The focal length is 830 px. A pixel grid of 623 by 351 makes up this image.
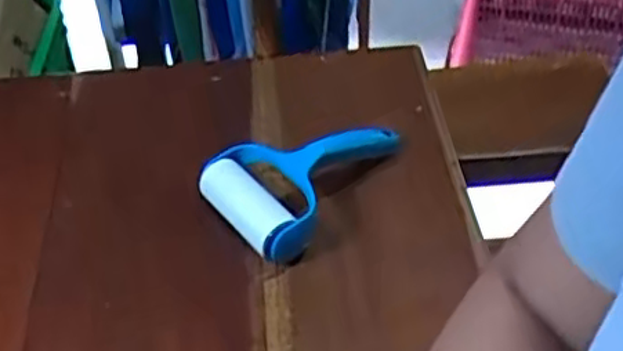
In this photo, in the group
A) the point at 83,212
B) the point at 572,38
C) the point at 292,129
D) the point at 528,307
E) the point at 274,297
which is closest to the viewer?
the point at 528,307

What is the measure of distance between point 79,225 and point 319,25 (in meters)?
0.808

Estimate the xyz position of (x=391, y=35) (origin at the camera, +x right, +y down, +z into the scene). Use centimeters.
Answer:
(25.2, -44.2, 260.4)

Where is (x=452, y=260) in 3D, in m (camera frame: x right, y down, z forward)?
(0.118, 0.071, 0.691)

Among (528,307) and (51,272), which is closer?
(528,307)

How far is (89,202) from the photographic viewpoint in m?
0.773

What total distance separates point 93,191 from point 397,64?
0.360 meters

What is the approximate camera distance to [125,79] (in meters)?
0.904

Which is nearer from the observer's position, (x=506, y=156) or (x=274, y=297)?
(x=274, y=297)

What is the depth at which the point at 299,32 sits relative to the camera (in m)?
1.472

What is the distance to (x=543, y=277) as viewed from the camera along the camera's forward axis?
40.8 centimetres

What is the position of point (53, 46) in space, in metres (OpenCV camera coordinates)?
(-0.370, -0.185, 1.178)

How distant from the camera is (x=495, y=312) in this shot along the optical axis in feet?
1.350

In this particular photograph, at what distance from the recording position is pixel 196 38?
1.604 meters

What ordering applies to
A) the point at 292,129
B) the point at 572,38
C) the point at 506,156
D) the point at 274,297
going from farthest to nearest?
the point at 572,38 > the point at 506,156 > the point at 292,129 > the point at 274,297

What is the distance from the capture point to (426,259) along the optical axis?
70.2 cm

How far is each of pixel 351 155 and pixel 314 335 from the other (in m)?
0.192

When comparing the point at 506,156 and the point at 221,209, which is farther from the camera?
the point at 506,156

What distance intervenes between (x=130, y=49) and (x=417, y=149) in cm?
84.6

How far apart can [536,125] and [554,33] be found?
0.832 m

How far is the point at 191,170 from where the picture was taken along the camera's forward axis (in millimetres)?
876

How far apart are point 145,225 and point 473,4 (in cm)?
150.7

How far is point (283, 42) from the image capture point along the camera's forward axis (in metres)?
1.470
